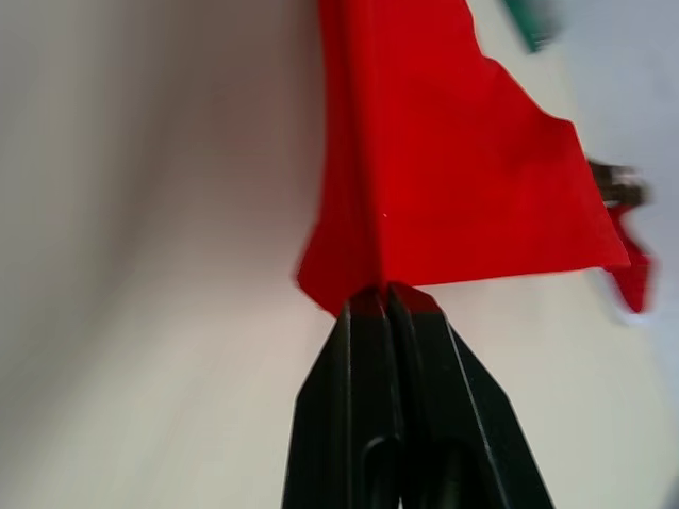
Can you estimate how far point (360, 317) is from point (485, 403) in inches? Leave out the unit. 1.0
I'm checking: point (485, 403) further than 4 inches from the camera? no
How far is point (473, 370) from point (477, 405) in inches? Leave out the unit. 0.3
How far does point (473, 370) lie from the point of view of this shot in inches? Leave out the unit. 2.6
